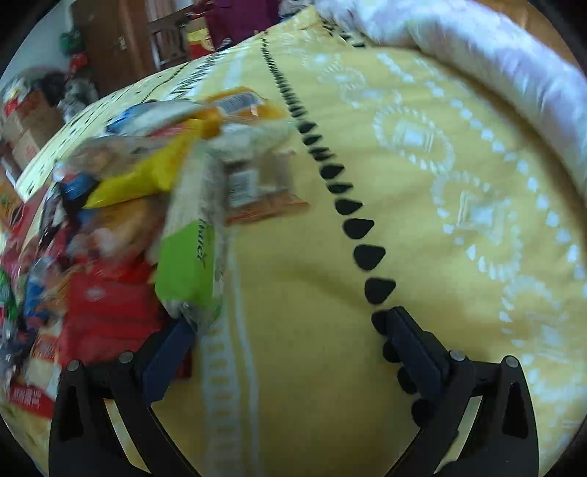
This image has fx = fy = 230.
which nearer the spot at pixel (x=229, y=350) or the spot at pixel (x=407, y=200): spot at pixel (x=229, y=350)
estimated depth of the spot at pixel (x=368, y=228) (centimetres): 13
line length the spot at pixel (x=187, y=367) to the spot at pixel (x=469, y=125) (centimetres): 31
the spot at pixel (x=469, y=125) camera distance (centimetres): 16
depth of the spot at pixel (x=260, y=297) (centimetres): 11
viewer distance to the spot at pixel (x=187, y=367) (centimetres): 9
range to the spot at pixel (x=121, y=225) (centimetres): 11
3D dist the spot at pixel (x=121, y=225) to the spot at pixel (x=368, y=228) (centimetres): 15
